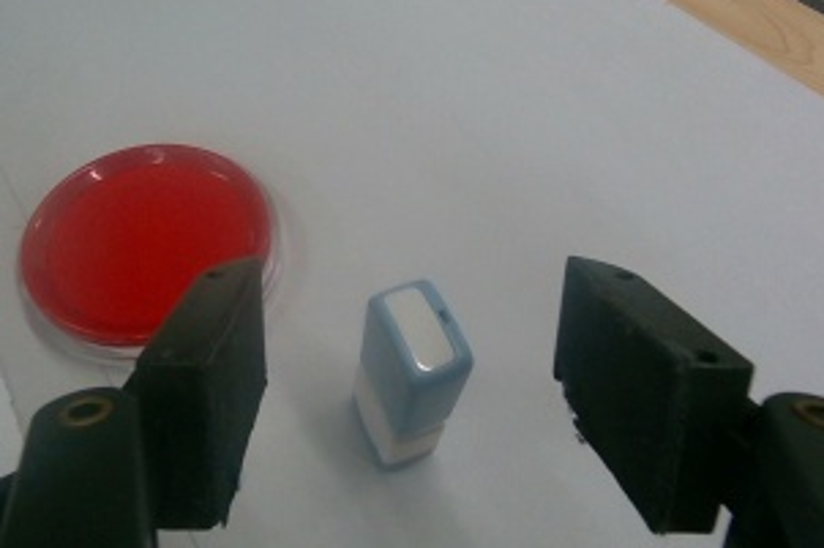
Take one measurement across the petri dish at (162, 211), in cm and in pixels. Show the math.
Physical size ~ 7.6 cm
Opposite edges: (28, 298), (259, 187)
Size in the image = sqrt((259 - 28)**2 + (298 - 187)**2) = 256 px
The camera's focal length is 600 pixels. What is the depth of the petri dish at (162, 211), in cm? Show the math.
Distance = focal length * physical size / size in the image = 600 * 7.6 / 256 = 17.8 cm
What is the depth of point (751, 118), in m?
0.244
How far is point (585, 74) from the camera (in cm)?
25.5
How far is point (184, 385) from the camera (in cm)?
7.1
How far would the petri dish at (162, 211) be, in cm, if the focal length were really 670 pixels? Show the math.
Distance = focal length * physical size / size in the image = 670 * 7.6 / 256 = 19.9 cm
